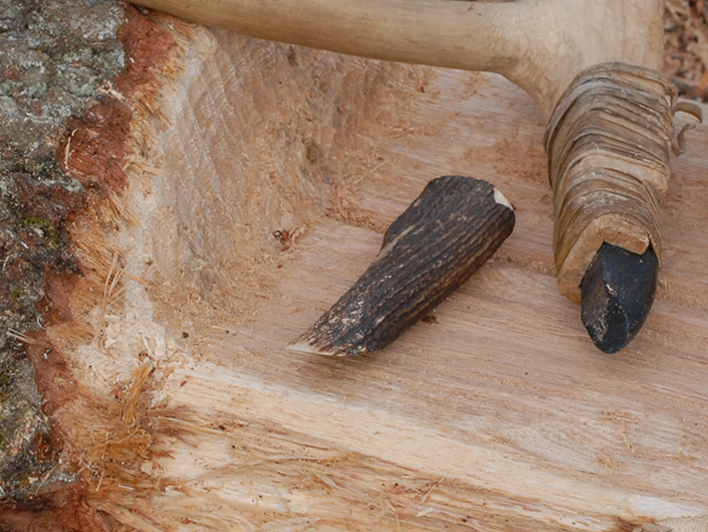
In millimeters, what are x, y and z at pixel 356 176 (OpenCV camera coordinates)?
(4, -180, 2670)

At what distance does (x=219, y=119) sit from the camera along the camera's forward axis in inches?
93.6

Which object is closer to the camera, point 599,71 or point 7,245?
point 7,245

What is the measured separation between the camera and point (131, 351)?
208 cm

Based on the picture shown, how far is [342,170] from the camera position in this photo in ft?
8.74

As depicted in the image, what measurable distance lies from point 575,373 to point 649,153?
456 millimetres

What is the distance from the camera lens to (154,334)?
2.12 metres

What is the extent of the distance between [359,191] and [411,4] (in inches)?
15.1

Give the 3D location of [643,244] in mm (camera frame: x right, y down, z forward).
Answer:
(492, -35, 2254)

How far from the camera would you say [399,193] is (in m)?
2.63

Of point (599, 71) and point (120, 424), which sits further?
point (599, 71)

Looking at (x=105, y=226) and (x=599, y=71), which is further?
(x=599, y=71)

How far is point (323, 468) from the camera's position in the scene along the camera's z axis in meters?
2.04

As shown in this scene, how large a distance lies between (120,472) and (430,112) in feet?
3.76

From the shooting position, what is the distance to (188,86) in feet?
7.52

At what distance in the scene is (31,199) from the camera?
209cm

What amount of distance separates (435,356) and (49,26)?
34.0 inches

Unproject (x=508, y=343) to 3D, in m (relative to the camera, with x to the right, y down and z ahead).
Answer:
(0.27, 0.13, 2.28)

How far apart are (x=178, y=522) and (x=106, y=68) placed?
760 mm

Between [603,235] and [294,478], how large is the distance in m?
0.67

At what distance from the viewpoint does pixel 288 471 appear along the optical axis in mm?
2054
